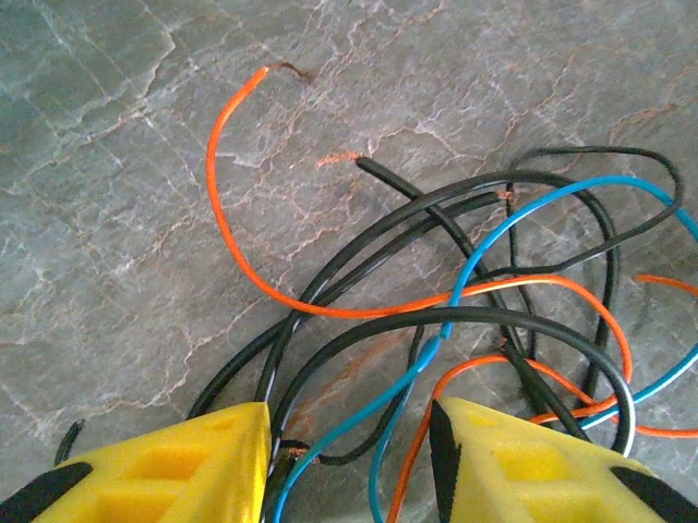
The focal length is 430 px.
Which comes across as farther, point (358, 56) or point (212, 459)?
point (358, 56)

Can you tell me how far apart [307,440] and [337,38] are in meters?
0.106

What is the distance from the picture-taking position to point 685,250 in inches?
5.07

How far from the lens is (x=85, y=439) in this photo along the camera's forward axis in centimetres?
9.7

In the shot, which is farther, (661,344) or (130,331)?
(661,344)

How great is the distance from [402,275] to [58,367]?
85 mm

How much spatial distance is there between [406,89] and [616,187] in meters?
0.069

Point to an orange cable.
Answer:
[219, 208]

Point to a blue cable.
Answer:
(480, 255)

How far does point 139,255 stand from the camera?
103 millimetres

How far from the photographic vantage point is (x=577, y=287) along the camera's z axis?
11.0cm

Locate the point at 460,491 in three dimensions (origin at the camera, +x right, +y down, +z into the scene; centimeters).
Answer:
(1.9, 3.8, 7.0)

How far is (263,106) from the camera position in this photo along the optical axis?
111 mm

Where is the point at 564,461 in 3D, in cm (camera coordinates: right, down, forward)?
(3.4, 3.1, 6.6)

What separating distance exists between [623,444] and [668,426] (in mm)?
38

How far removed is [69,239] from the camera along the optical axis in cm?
10.0

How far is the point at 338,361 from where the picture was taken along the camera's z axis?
0.108 meters

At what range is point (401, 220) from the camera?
4.26 inches
